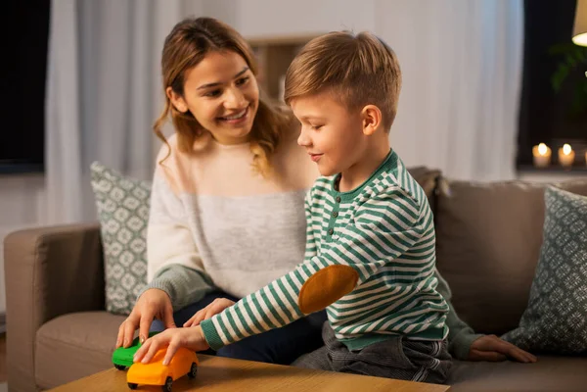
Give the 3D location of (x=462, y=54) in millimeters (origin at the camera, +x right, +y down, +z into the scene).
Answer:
(799, -670, 3596)

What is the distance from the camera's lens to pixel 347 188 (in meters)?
1.49

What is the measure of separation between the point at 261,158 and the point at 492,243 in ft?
2.27

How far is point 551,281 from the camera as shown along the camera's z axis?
69.9 inches

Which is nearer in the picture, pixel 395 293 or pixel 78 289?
pixel 395 293

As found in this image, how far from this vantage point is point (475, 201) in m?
2.12

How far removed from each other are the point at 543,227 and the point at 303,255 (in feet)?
2.07

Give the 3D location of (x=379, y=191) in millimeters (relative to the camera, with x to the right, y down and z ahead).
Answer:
(154, -8, 1363)

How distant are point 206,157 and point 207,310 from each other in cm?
62

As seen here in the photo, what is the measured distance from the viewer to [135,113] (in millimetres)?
4266

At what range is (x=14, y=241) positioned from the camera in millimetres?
2301

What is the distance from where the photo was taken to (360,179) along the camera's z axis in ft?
4.80

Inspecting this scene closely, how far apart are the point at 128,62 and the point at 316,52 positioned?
9.98 ft

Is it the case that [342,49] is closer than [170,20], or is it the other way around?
[342,49]

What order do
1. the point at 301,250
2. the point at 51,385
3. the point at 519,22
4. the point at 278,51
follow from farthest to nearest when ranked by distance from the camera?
the point at 278,51
the point at 519,22
the point at 51,385
the point at 301,250

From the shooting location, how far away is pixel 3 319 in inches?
147

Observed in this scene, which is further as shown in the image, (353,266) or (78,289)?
(78,289)

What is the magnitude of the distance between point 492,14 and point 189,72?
7.01 ft

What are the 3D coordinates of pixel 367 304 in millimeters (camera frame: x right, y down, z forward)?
(135, 198, 1388)

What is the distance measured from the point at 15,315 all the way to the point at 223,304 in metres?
1.17

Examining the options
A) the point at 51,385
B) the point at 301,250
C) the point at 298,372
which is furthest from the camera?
the point at 51,385

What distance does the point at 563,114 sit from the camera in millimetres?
3805

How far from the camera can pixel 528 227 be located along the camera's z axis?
81.0 inches
